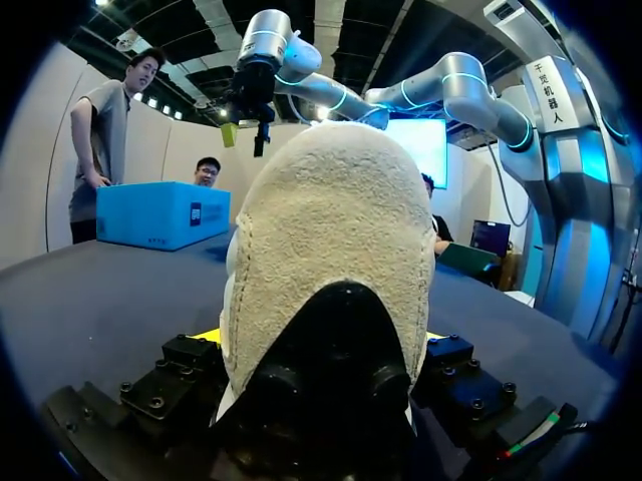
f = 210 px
- How much larger is the depth of the spot at (440, 184) than that of the spot at (302, 205) (metres)?
- Roughly 1.48 meters
- How much larger is the depth of the spot at (474, 138) than that of the spot at (357, 254) (metres)?
- Roughly 2.88 meters
- How much larger is the depth of the spot at (181, 122) than that of the spot at (429, 149) (metres)?
- Roughly 0.29 meters
- How far away from the viewer does the spot at (154, 131) sit (metres)?
- Roughly 1.53 meters
- how far apart the spot at (302, 205) and the spot at (440, 184)
In metres, please.
- Roughly 1.88 meters
